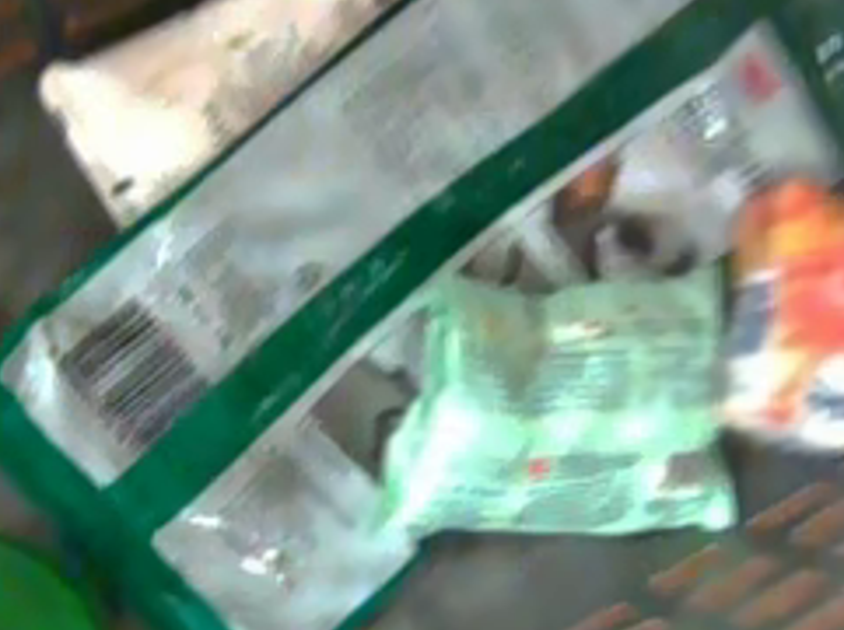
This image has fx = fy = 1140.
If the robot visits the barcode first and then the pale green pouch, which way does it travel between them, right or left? Right.
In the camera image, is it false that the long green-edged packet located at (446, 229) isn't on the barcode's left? No.
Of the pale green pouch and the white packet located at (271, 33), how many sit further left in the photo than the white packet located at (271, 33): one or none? None.
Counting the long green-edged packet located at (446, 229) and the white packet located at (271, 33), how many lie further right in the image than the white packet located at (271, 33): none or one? One.
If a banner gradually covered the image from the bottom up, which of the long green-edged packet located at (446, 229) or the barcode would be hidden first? The barcode.
